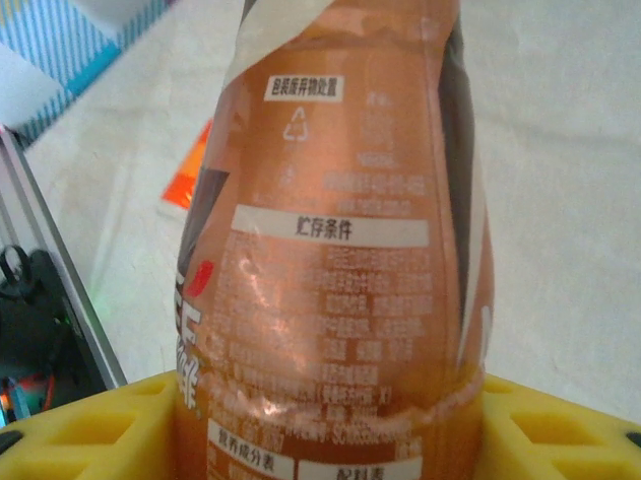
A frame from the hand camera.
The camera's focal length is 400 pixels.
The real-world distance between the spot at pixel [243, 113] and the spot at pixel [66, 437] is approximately 6.1 cm.
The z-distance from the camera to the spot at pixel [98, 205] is 40.7 cm.
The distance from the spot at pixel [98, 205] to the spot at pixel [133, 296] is 11.9 cm.
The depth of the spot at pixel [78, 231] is 40.4 cm.
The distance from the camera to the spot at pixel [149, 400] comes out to 7.3 cm.
